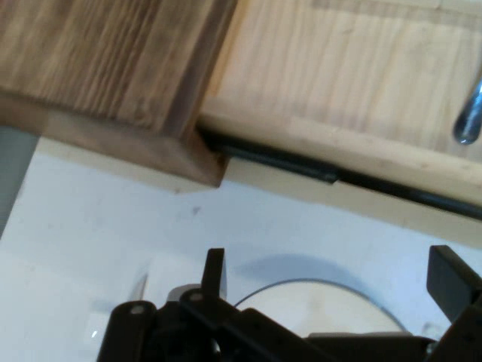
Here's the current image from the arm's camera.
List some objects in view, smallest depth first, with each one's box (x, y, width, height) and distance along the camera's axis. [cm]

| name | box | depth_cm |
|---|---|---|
| white round plate | [236, 281, 168, 57] | 37.0 |
| wooden drawer cabinet | [0, 0, 482, 219] | 41.2 |

